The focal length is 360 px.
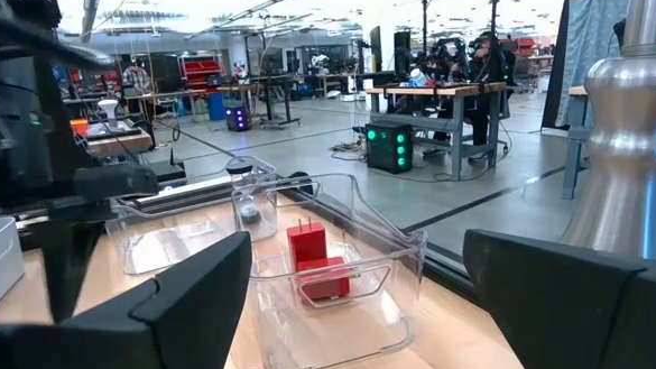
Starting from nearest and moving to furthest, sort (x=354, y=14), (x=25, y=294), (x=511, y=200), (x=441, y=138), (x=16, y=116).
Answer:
(x=16, y=116) < (x=25, y=294) < (x=511, y=200) < (x=441, y=138) < (x=354, y=14)

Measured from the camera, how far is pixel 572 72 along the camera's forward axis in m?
4.636

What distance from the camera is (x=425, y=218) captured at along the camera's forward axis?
2624 millimetres

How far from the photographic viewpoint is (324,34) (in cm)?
519.7

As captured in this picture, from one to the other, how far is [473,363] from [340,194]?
12.37 inches

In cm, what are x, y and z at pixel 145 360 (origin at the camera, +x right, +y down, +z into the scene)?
(-2.8, 2.7, 5.6)

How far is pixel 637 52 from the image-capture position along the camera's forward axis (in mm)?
130

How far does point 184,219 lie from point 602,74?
26.31 inches

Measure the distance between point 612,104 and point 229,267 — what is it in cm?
14.8

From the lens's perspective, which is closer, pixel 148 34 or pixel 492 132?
pixel 492 132

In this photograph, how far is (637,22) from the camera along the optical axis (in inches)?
5.10

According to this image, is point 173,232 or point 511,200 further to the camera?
point 511,200

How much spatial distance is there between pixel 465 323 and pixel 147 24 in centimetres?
537.6

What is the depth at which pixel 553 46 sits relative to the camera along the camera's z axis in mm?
4835

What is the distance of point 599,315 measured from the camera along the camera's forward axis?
61 mm

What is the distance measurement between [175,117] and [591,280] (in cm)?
528.7

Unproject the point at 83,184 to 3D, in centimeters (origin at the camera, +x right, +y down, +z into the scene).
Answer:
(-14.9, 0.0, 22.0)

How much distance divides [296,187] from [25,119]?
1.706ft

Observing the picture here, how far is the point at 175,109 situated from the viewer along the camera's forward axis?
4966 mm

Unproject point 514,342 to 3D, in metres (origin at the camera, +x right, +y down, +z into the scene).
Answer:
(0.044, 0.038, 0.086)

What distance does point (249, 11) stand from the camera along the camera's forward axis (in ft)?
16.272

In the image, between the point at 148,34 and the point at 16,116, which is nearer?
the point at 16,116

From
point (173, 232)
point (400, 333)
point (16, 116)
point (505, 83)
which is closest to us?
point (16, 116)
